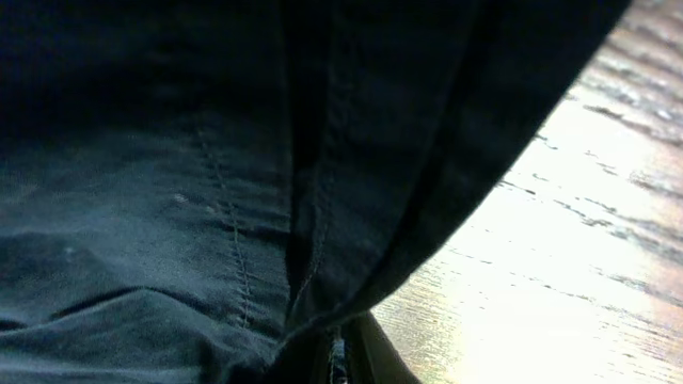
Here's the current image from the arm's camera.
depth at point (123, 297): 4.6 inches.
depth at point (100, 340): 4.9 inches.
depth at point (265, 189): 3.7 inches.
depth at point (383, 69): 2.8 inches.
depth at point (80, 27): 2.7 inches.
